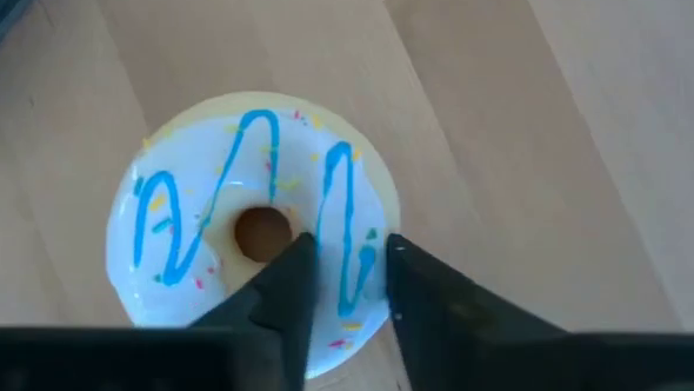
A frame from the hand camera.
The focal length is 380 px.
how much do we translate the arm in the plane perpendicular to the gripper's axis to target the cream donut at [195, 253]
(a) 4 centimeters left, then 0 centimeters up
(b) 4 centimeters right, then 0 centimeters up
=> a
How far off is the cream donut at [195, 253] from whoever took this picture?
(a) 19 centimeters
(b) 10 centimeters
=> b
